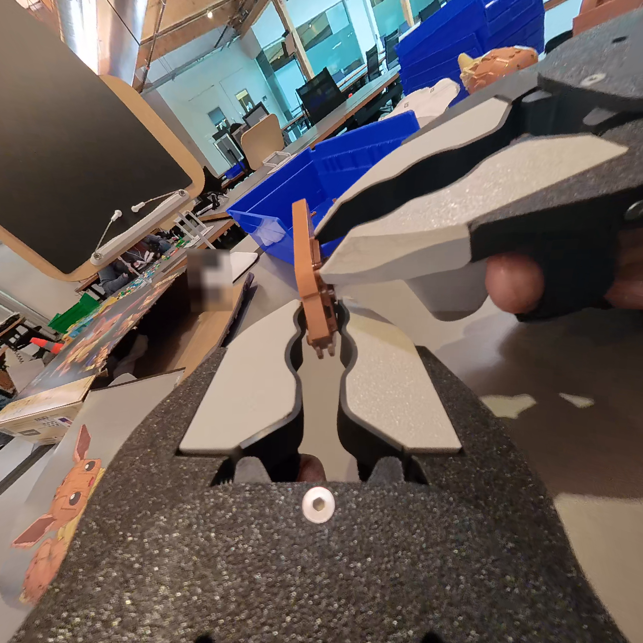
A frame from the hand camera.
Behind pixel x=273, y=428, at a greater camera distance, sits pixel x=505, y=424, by 8.2 centimetres.
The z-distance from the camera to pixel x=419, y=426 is 6.8 centimetres.
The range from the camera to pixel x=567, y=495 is 12.0 centimetres.
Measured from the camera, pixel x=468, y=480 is 5.7 centimetres away.
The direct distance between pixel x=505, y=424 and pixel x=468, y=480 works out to 12.0 centimetres.
